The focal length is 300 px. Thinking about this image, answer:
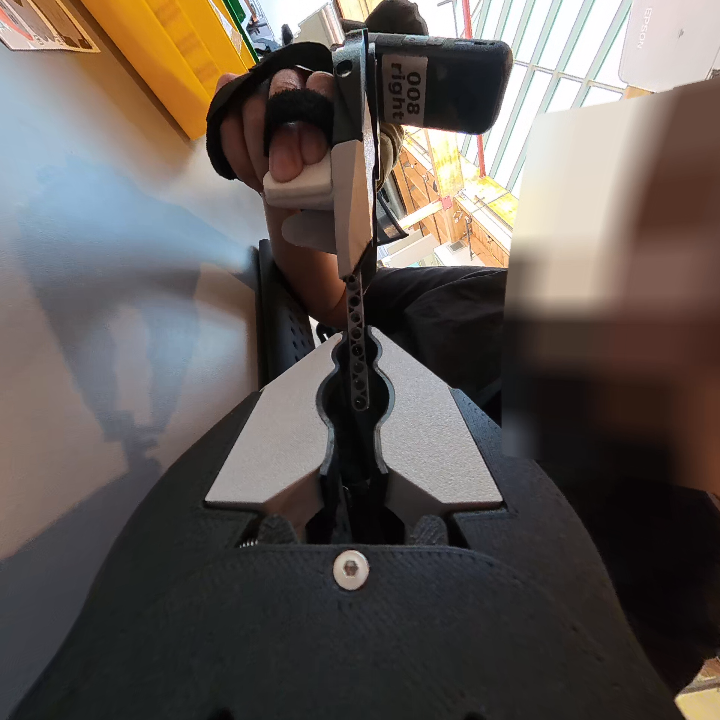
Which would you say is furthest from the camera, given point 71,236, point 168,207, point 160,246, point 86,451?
point 168,207

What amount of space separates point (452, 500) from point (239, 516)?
45 mm

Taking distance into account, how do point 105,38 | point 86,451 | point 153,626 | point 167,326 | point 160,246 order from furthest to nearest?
point 105,38 > point 160,246 > point 167,326 > point 86,451 > point 153,626

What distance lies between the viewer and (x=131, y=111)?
0.903 feet

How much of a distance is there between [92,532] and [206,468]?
0.283 feet

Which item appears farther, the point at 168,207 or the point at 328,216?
the point at 168,207

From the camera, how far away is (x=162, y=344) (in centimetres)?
18.6

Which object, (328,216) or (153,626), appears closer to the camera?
(153,626)

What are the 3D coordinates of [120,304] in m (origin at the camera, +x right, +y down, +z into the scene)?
(-0.136, -0.032, 0.171)

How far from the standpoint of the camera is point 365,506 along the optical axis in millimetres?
296

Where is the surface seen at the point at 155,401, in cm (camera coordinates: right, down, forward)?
(-11.0, 2.2, 16.3)

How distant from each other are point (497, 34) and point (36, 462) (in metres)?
7.481

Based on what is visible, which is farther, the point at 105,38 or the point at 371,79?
the point at 105,38

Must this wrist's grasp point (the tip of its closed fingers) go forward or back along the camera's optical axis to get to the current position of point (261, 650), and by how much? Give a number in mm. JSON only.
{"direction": "back", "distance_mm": 111}

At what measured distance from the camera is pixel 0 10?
183 mm

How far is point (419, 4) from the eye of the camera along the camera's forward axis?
4.413m

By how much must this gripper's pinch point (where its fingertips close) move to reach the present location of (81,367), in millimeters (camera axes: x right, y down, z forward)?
(-125, 18, -16)

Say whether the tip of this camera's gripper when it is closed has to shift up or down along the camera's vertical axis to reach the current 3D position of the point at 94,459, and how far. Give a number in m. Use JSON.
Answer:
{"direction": "down", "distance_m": 0.055}

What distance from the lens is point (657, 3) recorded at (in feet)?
4.902

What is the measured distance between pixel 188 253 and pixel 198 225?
0.189ft

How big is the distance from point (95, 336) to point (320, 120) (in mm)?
155

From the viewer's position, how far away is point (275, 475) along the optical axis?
0.070m

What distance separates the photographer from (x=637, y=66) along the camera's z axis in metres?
1.720

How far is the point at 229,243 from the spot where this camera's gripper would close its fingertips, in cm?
26.7

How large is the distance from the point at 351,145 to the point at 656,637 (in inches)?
15.13

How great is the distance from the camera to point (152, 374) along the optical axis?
0.169 meters

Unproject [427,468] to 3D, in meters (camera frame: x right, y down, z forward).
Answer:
(0.016, 0.026, 0.071)
